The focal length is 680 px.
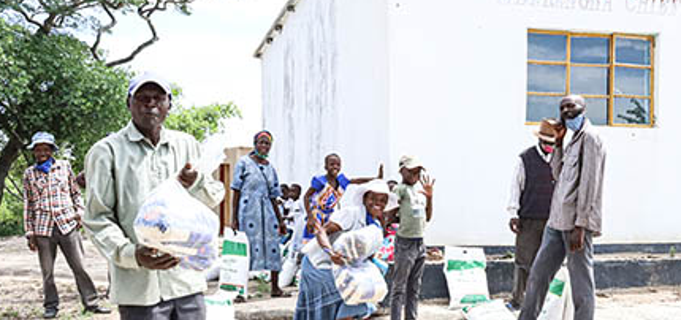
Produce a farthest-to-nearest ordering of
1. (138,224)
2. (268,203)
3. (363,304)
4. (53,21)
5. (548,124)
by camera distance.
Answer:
(53,21) > (268,203) > (548,124) > (363,304) > (138,224)

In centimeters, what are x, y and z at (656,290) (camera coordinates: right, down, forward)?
(339, 140, 713)

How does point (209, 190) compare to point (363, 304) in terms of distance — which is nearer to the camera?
point (209, 190)

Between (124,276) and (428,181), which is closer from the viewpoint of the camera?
(124,276)

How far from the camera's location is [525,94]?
24.3ft

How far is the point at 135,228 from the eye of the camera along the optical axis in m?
2.59

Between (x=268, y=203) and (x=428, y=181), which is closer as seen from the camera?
(x=428, y=181)

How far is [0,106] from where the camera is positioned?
742 inches

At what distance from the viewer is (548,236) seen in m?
5.08

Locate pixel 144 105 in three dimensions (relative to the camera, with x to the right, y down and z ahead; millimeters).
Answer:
(-805, -226, 2873)

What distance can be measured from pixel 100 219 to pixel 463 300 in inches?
173

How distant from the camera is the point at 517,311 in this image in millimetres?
6239

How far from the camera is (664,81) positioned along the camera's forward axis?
7.74 metres

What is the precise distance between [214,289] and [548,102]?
4339mm

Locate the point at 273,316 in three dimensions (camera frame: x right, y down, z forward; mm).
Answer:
(-595, 1392, 6151)

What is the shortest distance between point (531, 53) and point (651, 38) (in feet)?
5.17

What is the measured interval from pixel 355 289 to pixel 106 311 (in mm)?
3469

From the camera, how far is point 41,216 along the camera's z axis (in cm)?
661

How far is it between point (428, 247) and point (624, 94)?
3.00m

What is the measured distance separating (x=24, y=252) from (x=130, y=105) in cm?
1213

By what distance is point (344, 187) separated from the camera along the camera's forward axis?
23.4ft

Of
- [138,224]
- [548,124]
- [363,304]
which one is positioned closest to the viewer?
[138,224]

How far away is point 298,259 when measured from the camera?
822 cm
